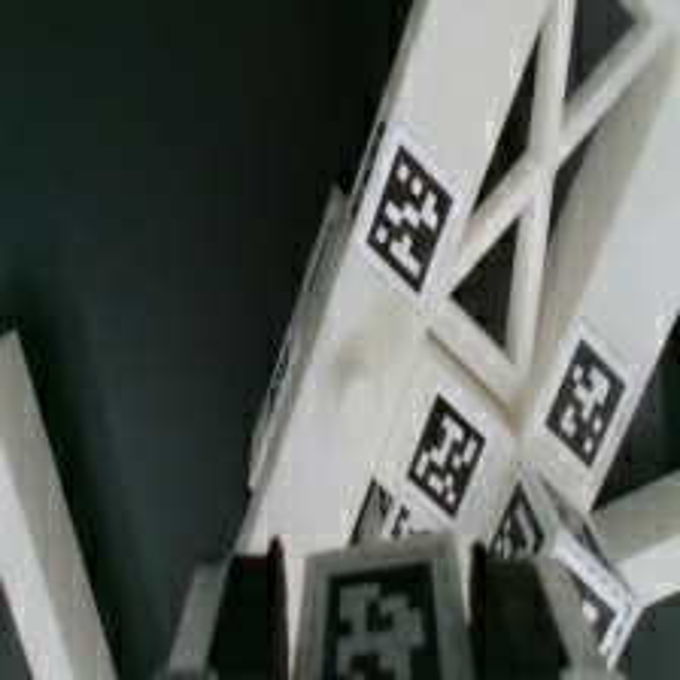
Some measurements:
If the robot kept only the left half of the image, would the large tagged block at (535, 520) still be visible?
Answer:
no
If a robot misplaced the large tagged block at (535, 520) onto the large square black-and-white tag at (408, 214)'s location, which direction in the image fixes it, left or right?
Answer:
right
